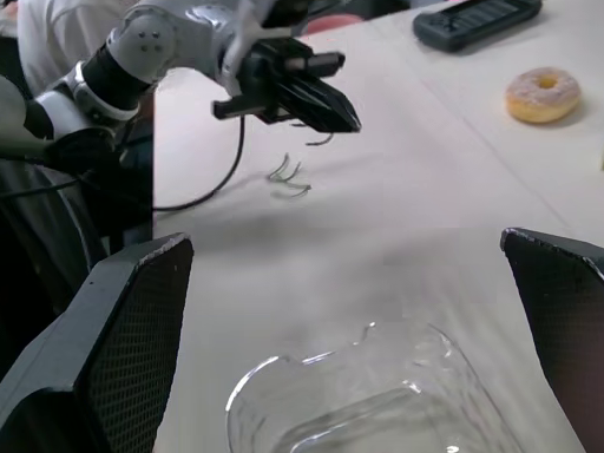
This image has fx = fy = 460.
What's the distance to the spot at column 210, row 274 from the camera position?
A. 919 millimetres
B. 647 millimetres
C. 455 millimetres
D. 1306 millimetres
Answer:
C
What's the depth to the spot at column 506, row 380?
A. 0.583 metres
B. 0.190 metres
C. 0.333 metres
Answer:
C
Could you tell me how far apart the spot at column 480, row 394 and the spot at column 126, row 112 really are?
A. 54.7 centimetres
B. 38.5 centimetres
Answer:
B
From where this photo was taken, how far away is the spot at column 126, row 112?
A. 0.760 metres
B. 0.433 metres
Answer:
B
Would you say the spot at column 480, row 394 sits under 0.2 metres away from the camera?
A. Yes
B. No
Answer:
B
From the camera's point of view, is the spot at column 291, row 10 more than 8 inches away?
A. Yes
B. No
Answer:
A
